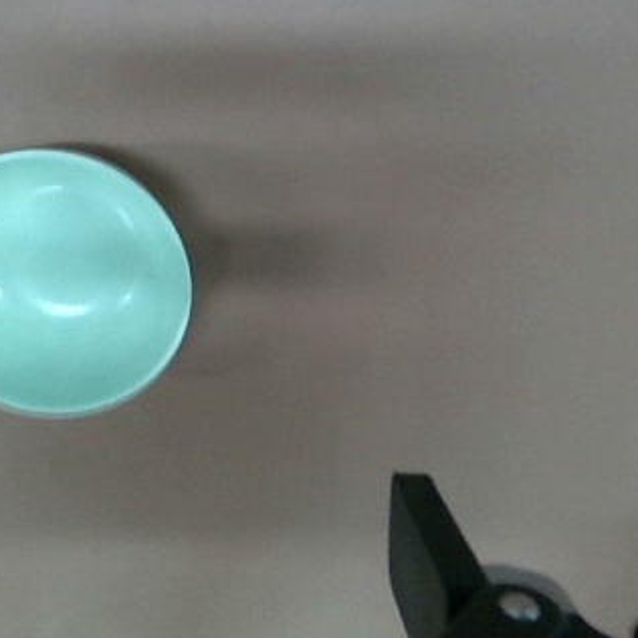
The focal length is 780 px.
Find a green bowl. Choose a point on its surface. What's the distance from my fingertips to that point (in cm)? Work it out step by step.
Where the fingertips would meet: at (167, 489), depth ≈ 16.4 cm
Green bowl: at (45, 273), depth ≈ 41.2 cm
Forward = object depth - fingertip depth = 41.2 - 16.4 = 24.8 cm
Right of the fingertips ≈ -8.1 cm
Down from the fingertips ≈ -2.4 cm
Distance = √(forward² + right² + down²) = √(24.8² + (-8.1)² + (-2.4)²) = 26.2 cm
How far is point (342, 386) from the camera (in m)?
0.441
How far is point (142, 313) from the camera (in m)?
0.407
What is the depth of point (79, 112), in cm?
39.4
